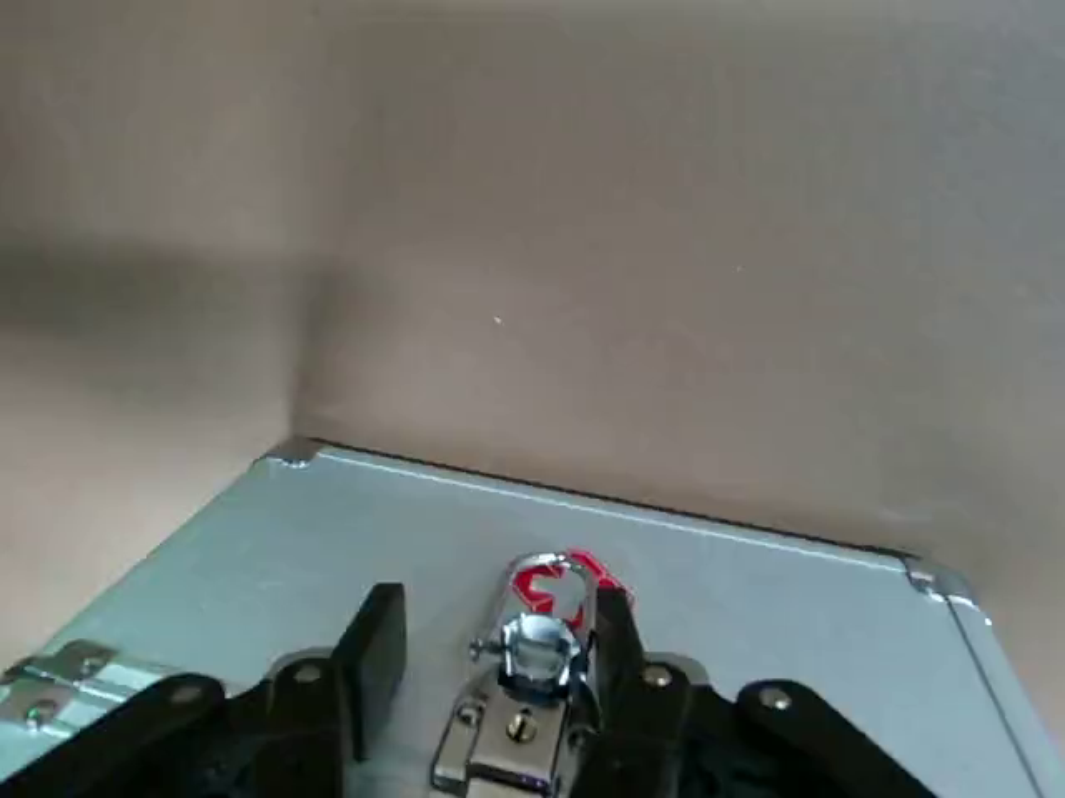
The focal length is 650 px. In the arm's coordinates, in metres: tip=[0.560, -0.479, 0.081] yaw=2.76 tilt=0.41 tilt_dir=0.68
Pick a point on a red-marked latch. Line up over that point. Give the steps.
Red-marked latch: at (536, 639)
Where the gripper would land: (501, 617)
Gap right in the picture: about 0.009 m
Gap up in the picture: about -0.004 m
Picture right, in the arm's axes = (cos(yaw), sin(yaw)) = (cos(2.76), sin(2.76)) = (-0.928, 0.372)
Picture up, in the arm's axes = (-sin(yaw), cos(yaw)) = (-0.372, -0.928)
Move = gap right * picture right + gap up * picture up = 0.009 * (-0.928, 0.372) + (-0.004) * (-0.372, -0.928) = (-0.007, 0.007) m
New position = tip + move = (0.560, -0.479) + (-0.007, 0.007) = (0.553, -0.472) m
Length of the move = sqrt((-0.007)^2 + 0.007^2) = 0.010 m
Lined up already (within 0.02 m)? 0.010 < 0.02, so yes
